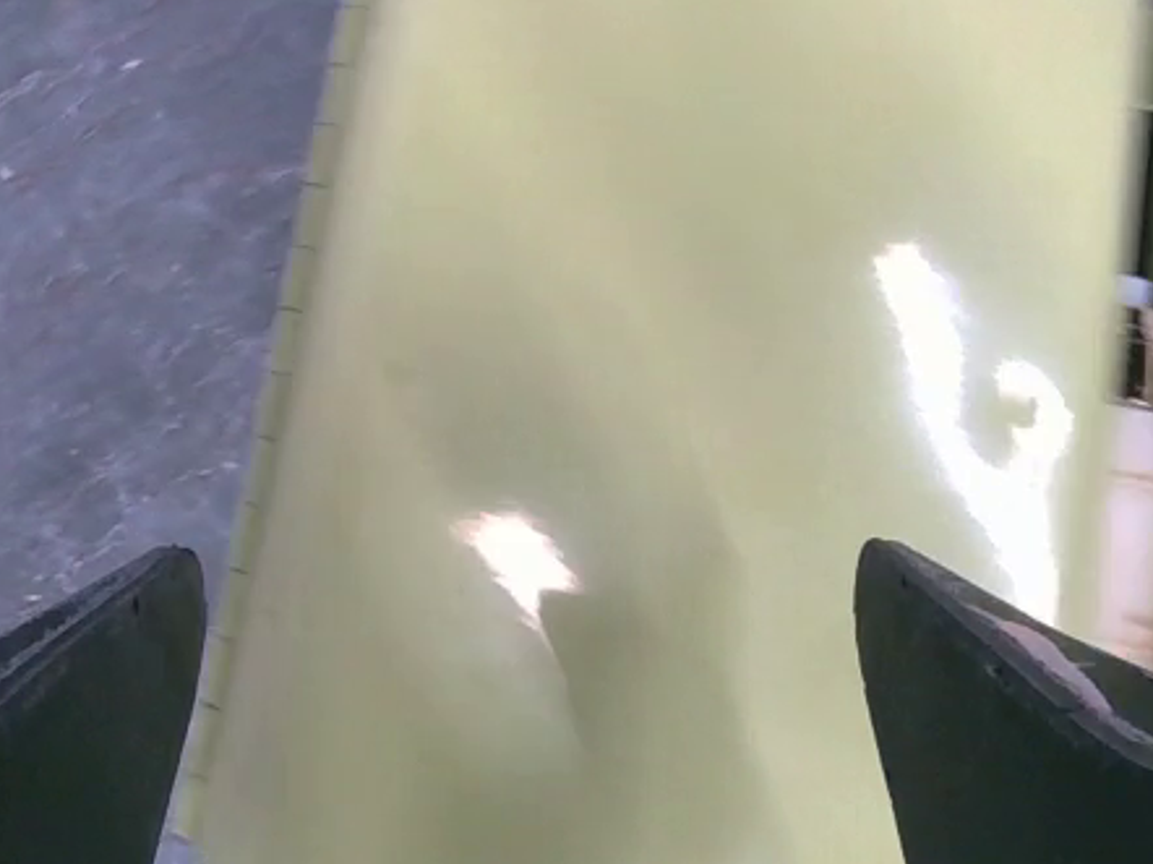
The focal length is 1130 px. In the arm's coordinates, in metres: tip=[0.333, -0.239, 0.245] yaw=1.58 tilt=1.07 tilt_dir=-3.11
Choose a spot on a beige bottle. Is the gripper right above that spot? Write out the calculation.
Beige bottle: pixel (1133, 499)
Going straight down, the gripper lands at: (538, 588)
Offset right in the picture ≈ 0.165 m
Offset up in the picture ≈ 0.028 m
Picture right, in the arm's axes = (cos(yaw), sin(yaw)) = (cos(1.58), sin(1.58)) = (-0.009, 1.000)
Picture up, in the arm's axes = (-sin(yaw), cos(yaw)) = (-1.000, -0.009)
Move = offset right × picture right + offset up × picture up = 0.165 × (-0.009, 1.000) + 0.028 × (-1.000, -0.009) = (-0.029, 0.165) m
Goal = tip + move = (0.333, -0.239) + (-0.029, 0.165) = (0.304, -0.074) m
Distance to move = √((-0.029)² + 0.165²) = 0.168 m
Lined up (within 0.02 m)? 0.168 ≥ 0.02, so no
